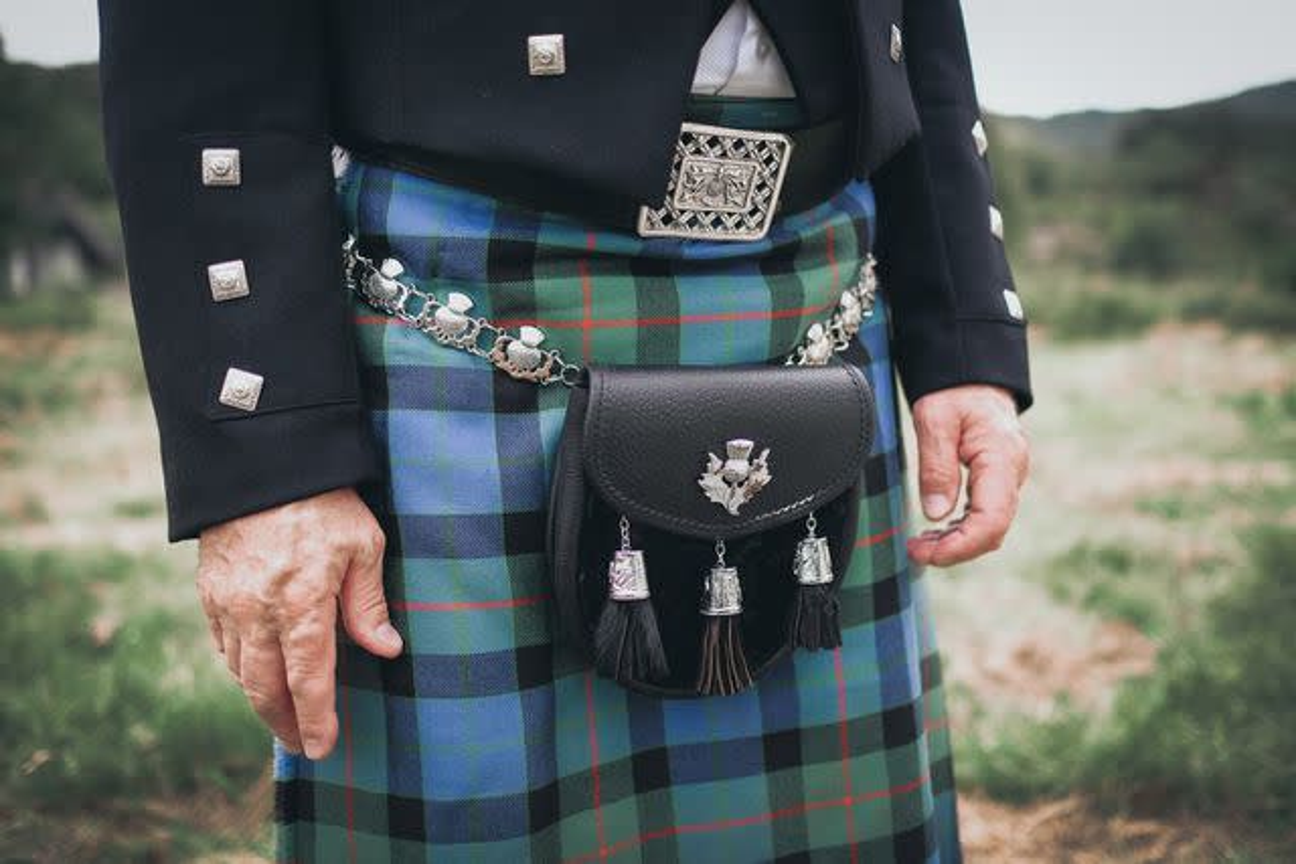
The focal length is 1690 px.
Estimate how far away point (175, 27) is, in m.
0.996
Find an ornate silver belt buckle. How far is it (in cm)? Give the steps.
Location: (721, 185)
Edge pixels: (640, 235), (790, 140)
Size in the image = sqrt((790 - 640)^2 + (235 - 140)^2) = 178 px
Real size: about 11.4 cm
Depth = focal length * real size / size in the image = 1690 * 11.4 / 178 = 108.2 cm
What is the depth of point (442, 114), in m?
1.031
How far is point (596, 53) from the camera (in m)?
1.033
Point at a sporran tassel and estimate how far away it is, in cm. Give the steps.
Location: (628, 620)
Edge pixels: (622, 516), (632, 678)
Size in the image = sqrt((632 - 622)^2 + (678 - 516)^2) = 162 px
Real size: about 10.1 cm
Depth = focal length * real size / size in the image = 1690 * 10.1 / 162 = 105.4 cm
